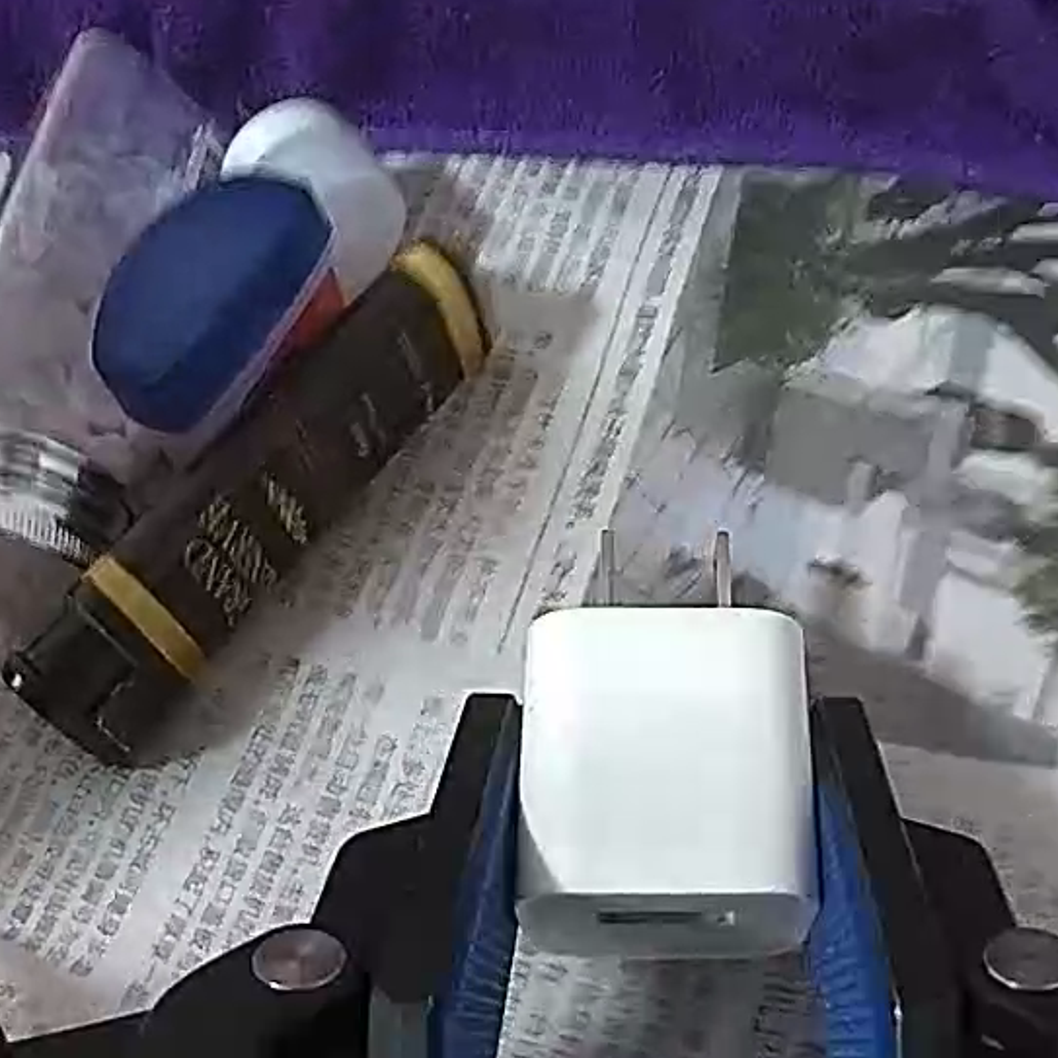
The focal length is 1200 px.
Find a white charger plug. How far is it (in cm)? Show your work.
Pixel: (665, 723)
Edges: (521, 747), (809, 747)
Size in pixels = 809 − 521 = 288 px
Actual size ≈ 2.6 cm
Depth = focal length × actual size / size in pixels = 1200 × 2.6 / 288 = 10.8 cm
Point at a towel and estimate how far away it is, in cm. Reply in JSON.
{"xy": [926, 30], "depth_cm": 15.4}
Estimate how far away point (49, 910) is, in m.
0.122
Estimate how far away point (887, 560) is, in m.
0.144
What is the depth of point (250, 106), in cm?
18.5
